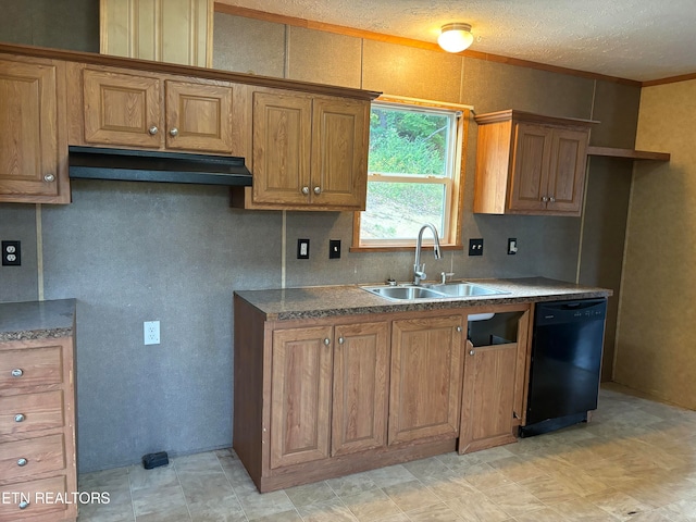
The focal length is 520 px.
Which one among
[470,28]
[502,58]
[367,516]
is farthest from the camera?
[502,58]

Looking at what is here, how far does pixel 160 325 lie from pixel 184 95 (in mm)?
1212

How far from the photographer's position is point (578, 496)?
8.65ft

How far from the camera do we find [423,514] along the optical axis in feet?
8.02

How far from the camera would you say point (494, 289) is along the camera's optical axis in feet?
10.9

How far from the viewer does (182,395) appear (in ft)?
9.52

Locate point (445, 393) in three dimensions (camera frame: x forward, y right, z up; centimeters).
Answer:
(294, 55, -75)

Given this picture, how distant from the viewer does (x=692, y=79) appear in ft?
12.6

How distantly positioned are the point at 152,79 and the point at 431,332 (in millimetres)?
1874

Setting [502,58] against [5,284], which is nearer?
[5,284]

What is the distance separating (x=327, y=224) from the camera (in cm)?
315

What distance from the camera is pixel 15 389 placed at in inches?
80.3

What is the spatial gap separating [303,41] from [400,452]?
240cm

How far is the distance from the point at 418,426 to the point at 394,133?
1810 mm

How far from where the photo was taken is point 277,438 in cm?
254

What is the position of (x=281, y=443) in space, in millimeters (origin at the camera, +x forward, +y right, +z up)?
(2557, -330, -898)

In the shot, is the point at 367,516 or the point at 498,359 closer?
the point at 367,516

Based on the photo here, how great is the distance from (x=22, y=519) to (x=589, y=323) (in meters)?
3.18

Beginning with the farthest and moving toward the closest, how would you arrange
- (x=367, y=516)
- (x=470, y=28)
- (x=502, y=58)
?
(x=502, y=58), (x=470, y=28), (x=367, y=516)

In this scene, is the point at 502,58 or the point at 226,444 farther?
the point at 502,58

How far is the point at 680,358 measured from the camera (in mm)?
3975

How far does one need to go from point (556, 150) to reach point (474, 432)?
1.91 m

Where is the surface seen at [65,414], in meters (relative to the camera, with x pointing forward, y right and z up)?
(2.13, -1.16, -0.63)
